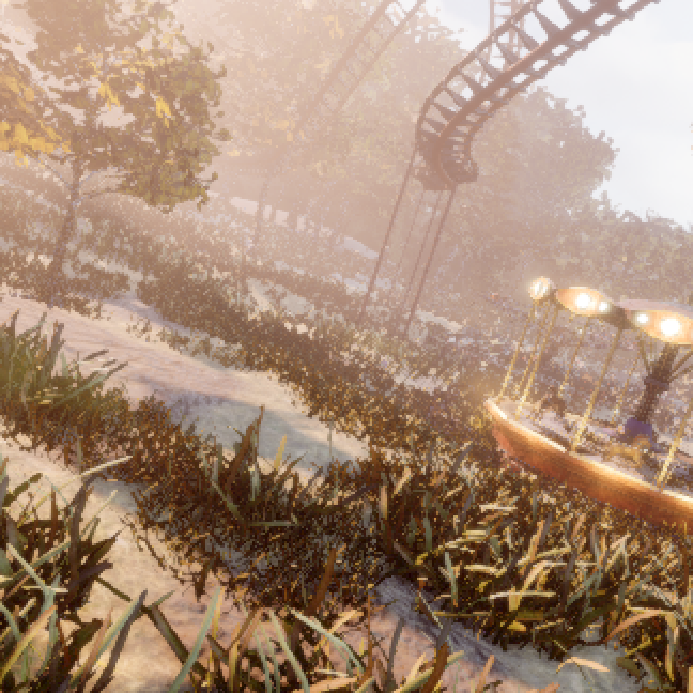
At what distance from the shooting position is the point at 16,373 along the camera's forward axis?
8.00 metres

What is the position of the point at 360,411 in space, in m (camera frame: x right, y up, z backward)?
(0.22, -1.29, -13.57)

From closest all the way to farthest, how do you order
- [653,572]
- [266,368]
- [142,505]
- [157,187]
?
1. [142,505]
2. [653,572]
3. [157,187]
4. [266,368]

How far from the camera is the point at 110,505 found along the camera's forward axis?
6.82 metres

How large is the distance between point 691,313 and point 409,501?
40.3ft

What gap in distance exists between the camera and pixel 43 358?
8.98 m

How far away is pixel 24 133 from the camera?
37.5ft

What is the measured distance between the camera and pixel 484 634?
686 cm

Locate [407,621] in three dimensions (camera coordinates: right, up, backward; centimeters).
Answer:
(56, -263, -660)

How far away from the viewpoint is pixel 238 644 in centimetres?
493

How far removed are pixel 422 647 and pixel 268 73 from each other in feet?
141

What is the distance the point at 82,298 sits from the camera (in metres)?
16.0

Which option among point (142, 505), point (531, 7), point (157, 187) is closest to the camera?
point (142, 505)

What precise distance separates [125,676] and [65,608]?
729mm

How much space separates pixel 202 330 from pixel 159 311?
1.19 m

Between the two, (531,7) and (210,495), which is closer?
(210,495)

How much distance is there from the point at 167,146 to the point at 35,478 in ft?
31.6

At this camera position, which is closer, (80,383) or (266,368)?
(80,383)

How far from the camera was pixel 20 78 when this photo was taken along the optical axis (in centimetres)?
1097

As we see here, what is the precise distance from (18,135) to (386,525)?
9.20m

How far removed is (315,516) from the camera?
788 centimetres

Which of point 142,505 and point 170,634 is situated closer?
point 170,634

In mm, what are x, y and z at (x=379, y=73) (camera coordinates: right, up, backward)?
(2066, 18426, -46521)
